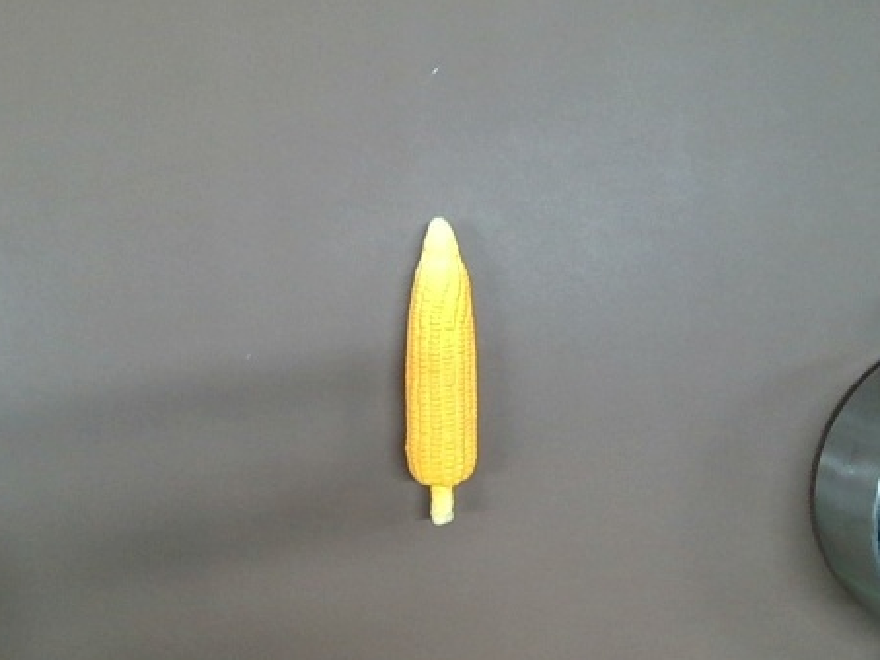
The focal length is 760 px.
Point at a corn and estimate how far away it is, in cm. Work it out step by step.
Pixel: (439, 324)
Endpoints: (440, 219), (440, 522)
Span in the image = 522 − 219 = 303 px
Physical span ≈ 20.8 cm
Depth = focal length × physical span / span in the image = 760 × 20.8 / 303 = 52.2 cm
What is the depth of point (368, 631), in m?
0.57
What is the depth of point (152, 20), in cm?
50.2
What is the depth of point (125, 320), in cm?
53.5
